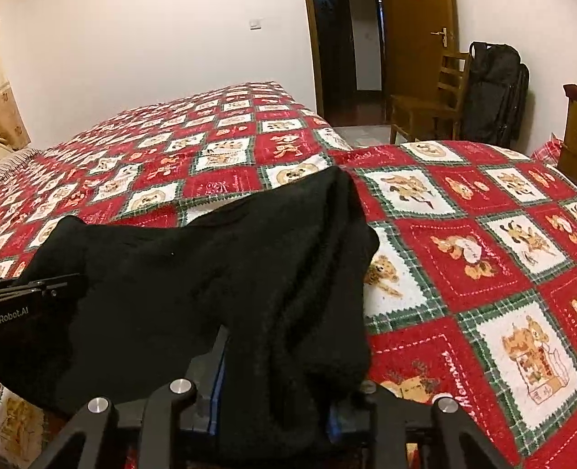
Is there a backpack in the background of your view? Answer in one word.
Yes

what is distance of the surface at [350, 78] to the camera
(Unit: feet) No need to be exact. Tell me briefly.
I'd estimate 12 ft.

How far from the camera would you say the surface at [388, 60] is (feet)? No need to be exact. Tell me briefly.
Maybe 7 ft.

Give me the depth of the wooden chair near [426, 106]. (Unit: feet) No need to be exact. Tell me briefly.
Depth: 5 ft.

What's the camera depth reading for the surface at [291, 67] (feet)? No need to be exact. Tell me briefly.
7 ft from the camera.

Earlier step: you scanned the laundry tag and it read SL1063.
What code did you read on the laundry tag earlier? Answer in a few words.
SL1063

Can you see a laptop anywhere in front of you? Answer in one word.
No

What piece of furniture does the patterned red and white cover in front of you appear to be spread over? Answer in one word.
Bed

